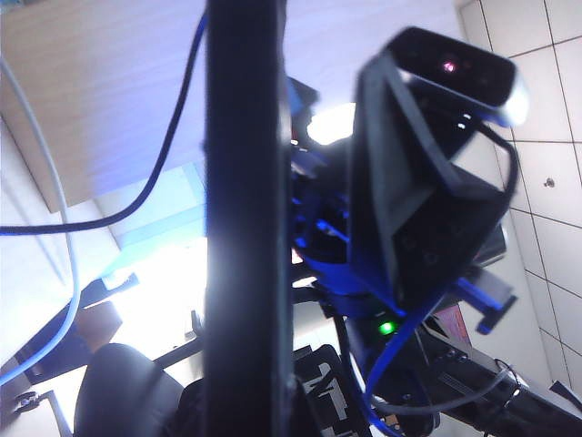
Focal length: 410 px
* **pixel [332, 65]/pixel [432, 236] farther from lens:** pixel [332, 65]
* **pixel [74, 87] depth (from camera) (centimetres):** 43.4
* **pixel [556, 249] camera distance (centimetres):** 304.2
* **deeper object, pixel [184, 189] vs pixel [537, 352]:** pixel [537, 352]
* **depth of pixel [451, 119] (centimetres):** 21.8
